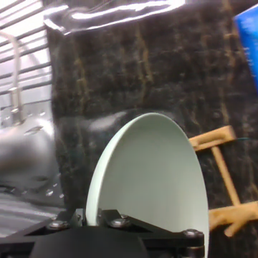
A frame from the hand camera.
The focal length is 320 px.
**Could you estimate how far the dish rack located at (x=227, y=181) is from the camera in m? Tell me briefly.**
The camera is 0.500 meters from the dish rack located at (x=227, y=181).

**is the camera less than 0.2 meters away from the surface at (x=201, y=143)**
No

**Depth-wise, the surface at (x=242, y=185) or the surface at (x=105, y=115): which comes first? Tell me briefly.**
The nearer one is the surface at (x=242, y=185).

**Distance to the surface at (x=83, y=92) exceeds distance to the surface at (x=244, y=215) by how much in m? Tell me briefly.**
Something like 0.146 meters.

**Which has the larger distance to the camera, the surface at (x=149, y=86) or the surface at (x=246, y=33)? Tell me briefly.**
The surface at (x=149, y=86), I'd say.

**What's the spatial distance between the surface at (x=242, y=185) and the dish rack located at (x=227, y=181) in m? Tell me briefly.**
My estimate is 0.021 meters.

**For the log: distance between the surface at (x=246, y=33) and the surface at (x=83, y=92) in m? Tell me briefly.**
It's about 0.319 meters.

